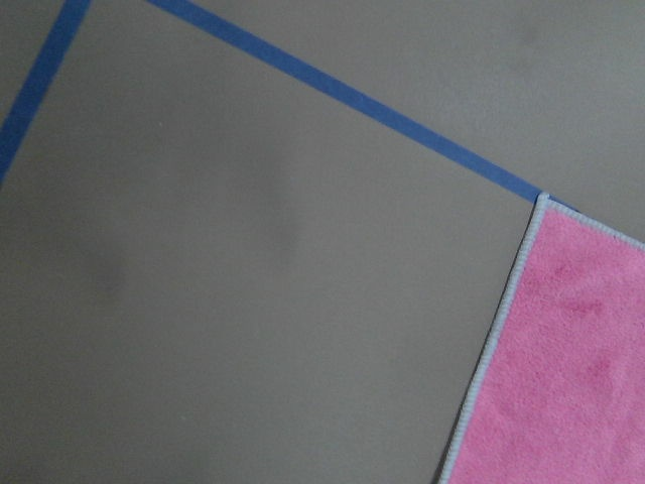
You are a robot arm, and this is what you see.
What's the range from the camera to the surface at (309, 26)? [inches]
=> 9.8 in
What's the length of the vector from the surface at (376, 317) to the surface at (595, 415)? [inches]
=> 6.6 in
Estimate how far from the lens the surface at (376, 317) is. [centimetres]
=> 26.4 cm
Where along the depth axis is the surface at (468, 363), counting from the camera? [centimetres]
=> 28.1 cm
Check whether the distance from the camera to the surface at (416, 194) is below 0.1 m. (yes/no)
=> No
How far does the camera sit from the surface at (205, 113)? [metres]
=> 0.236 m
